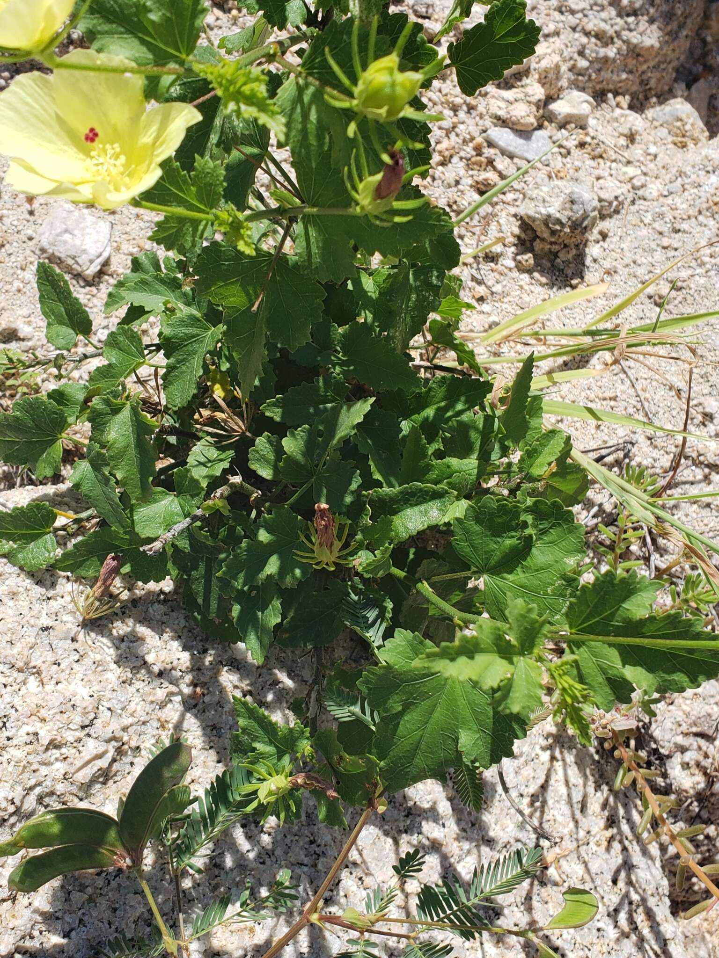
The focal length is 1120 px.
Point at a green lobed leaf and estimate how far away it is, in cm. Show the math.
Location: (429, 717)
Opposite edges: (366, 670), (493, 764)
Apparent size = √((493 - 366)² + (764 - 670)²) = 158 px
True size ≈ 4.8 cm
Depth = focal length · true size / apparent size = 1120 · 4.8 / 158 = 34.0 cm
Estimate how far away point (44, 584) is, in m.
0.42
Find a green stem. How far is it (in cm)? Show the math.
Location: (459, 926)
Opposite edges: (381, 919), (530, 934)
Apparent size = √((530 - 381)² + (934 - 919)²) = 150 px
True size ≈ 4.9 cm
Depth = focal length · true size / apparent size = 1120 · 4.9 / 150 = 36.6 cm
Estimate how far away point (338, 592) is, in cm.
39.6
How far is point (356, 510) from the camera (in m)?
0.39
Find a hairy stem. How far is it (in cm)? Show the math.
Location: (200, 513)
Opposite edges: (141, 551), (248, 483)
Apparent size = √((248 - 141)² + (551 - 483)²) = 127 px
True size ≈ 4.8 cm
Depth = focal length · true size / apparent size = 1120 · 4.8 / 127 = 42.3 cm
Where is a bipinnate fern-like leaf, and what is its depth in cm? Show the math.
Location: (477, 891)
Opposite edges: (423, 919), (541, 854)
Apparent size = √((541 - 423)² + (919 - 854)²) = 135 px
True size ≈ 4.5 cm
Depth = focal length · true size / apparent size = 1120 · 4.5 / 135 = 37.3 cm
